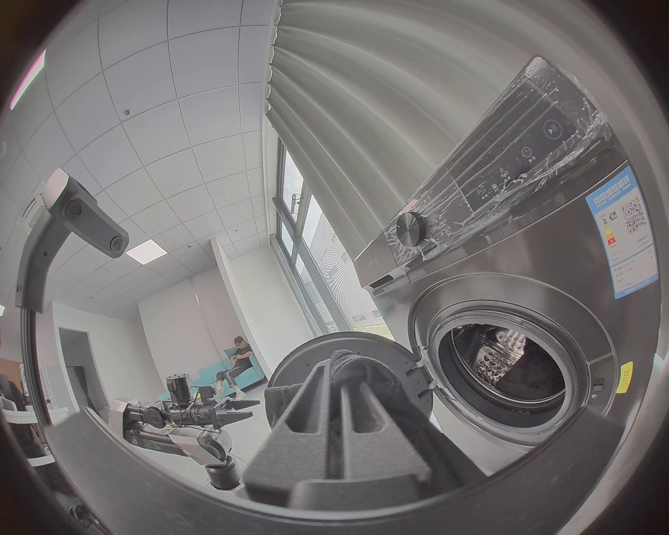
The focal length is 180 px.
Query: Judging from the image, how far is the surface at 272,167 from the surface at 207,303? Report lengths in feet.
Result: 11 ft
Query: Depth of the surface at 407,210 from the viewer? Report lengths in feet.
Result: 1 ft
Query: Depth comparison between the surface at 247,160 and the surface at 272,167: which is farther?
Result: the surface at 272,167
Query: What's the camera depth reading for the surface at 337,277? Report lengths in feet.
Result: 8 ft
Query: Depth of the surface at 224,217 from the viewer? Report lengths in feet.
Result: 9 ft
